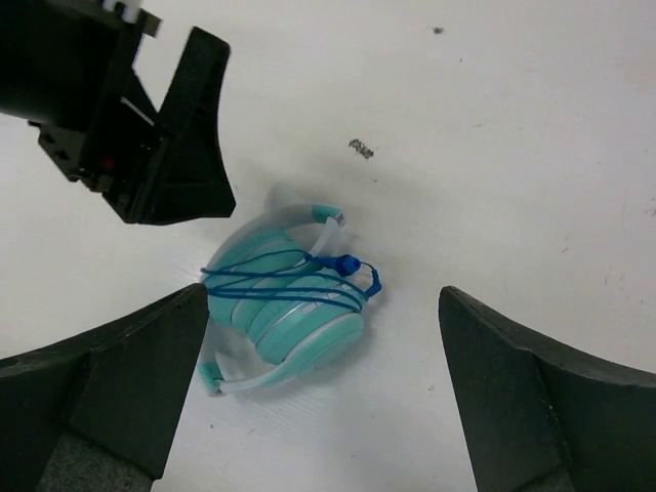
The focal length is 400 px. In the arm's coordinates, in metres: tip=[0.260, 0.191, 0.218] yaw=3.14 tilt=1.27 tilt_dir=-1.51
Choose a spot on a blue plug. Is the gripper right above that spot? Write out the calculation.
Blue plug: pixel (346, 264)
Spot straight below the gripper: (376, 358)
Gap right in the image ≈ -0.013 m
Gap up in the image ≈ 0.059 m
Image right, in the arm's axes = (cos(yaw), sin(yaw)) = (cos(3.14), sin(3.14)) = (-1.000, 0.002)
Image up, in the arm's axes = (-sin(yaw), cos(yaw)) = (-0.002, -1.000)
Move = gap right × image right + gap up × image up = -0.013 × (-1.000, 0.002) + 0.059 × (-0.002, -1.000) = (0.013, -0.059) m
Goal = tip + move = (0.260, 0.191) + (0.013, -0.059) = (0.273, 0.132) m
Distance to move = √(0.013² + (-0.059)²) = 0.060 m
Lined up (within 0.02 m)? 0.060 ≥ 0.02, so no
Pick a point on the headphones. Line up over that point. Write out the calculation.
Headphones: pixel (292, 308)
Spot straight below the gripper: (376, 358)
Gap right in the image ≈ -0.048 m
Gap up in the image ≈ 0.025 m
Image right, in the arm's axes = (cos(yaw), sin(yaw)) = (cos(3.14), sin(3.14)) = (-1.000, 0.002)
Image up, in the arm's axes = (-sin(yaw), cos(yaw)) = (-0.002, -1.000)
Move = gap right × image right + gap up × image up = -0.048 × (-1.000, 0.002) + 0.025 × (-0.002, -1.000) = (0.048, -0.025) m
Goal = tip + move = (0.260, 0.191) + (0.048, -0.025) = (0.308, 0.166) m
Distance to move = √(0.048² + (-0.025)²) = 0.054 m
Lined up before moving (within 0.02 m)? 0.054 ≥ 0.02, so no
